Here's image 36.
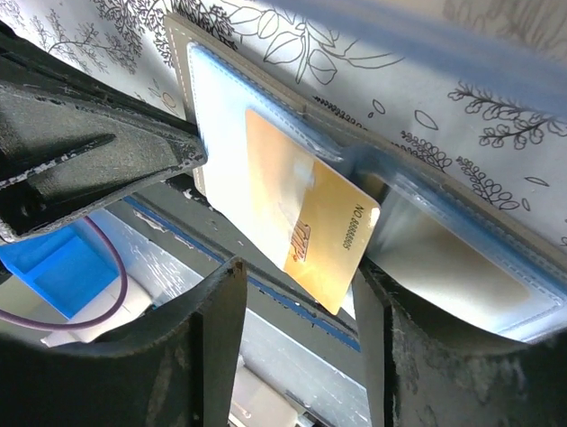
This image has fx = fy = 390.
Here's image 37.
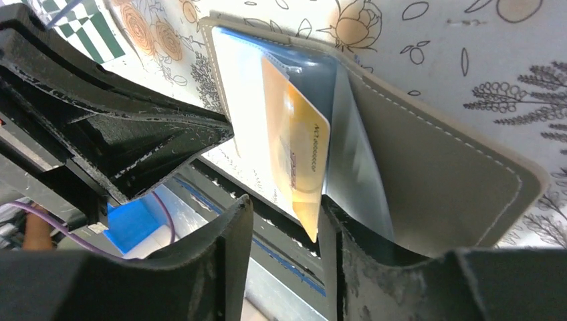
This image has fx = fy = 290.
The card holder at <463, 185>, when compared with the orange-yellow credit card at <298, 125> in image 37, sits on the right.
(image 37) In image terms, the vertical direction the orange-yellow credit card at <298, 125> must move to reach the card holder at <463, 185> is down.
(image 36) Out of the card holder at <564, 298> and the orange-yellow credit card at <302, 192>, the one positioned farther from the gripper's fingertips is the card holder.
